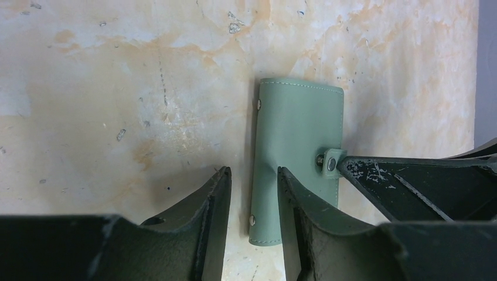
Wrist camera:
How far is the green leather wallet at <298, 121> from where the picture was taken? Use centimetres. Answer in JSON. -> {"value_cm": 16.3}
